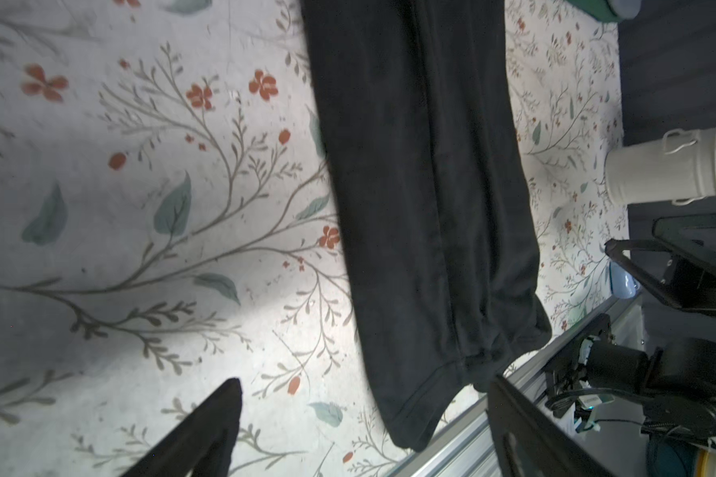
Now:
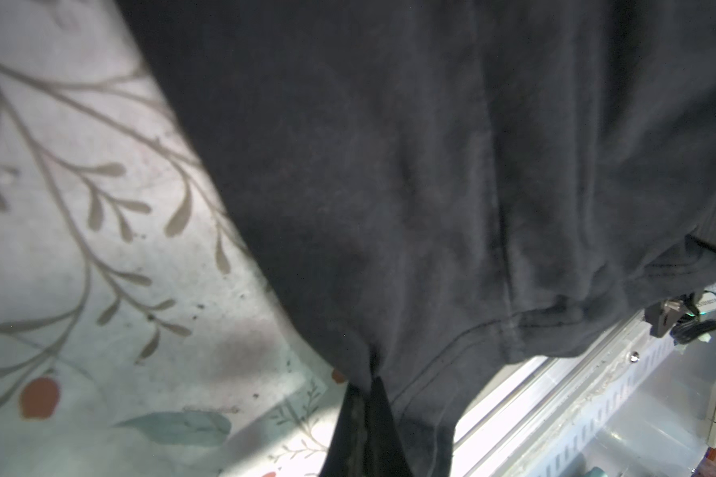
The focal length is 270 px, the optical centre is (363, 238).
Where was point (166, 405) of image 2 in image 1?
[325, 399]
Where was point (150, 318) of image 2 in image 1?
[330, 357]
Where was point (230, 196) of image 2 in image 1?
[364, 313]
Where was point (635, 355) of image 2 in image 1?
hidden
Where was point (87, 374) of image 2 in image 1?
[308, 378]
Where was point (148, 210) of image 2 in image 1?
[340, 316]
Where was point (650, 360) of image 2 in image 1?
hidden
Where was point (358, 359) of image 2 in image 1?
[399, 389]
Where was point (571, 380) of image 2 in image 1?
hidden
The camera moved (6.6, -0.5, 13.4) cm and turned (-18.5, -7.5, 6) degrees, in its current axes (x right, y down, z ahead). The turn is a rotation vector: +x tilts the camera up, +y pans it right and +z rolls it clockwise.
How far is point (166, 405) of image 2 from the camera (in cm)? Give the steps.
In image 1: (325, 399)
Lens distortion: small, but non-square pixels can throw off triangulation
Estimated depth ~ 7.9 cm
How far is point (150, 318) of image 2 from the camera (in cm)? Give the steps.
In image 1: (330, 357)
Lens distortion: small
Without the rotation = (330, 357) rotated by (18.5, 7.5, -6) degrees = (374, 263)
Parallax in x = 374 - 150 = 224 px
Pixels from centre = 374 - 363 = 11 px
Depth = (focal length * move right - pixels from centre * move ahead) / parallax = (270 * 6.6 - 11 * 13.4) / 224 = (1782 - 147.4) / 224 = 1634.6 / 224 = 7.3 cm
